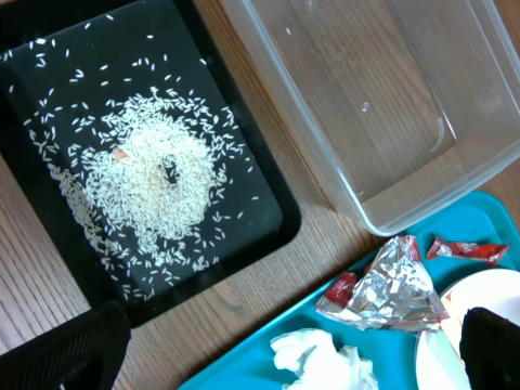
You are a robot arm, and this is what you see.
Tool tip moves 30 cm along its heading. Still short of the foil near (394,302) afterwards?
Answer: No
left/right distance from the fingertips to the foil near (394,302)
I need it in cm.
Answer: Right by 9.4 cm
